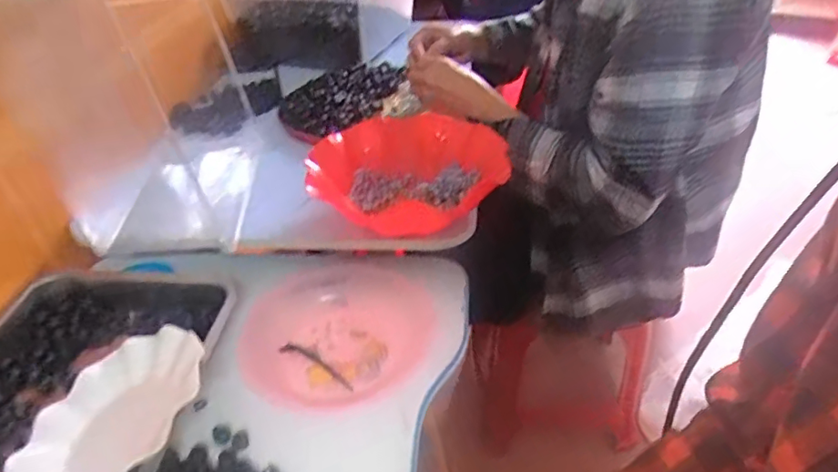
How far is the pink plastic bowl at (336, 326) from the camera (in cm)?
59.7
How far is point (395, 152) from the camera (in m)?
0.64
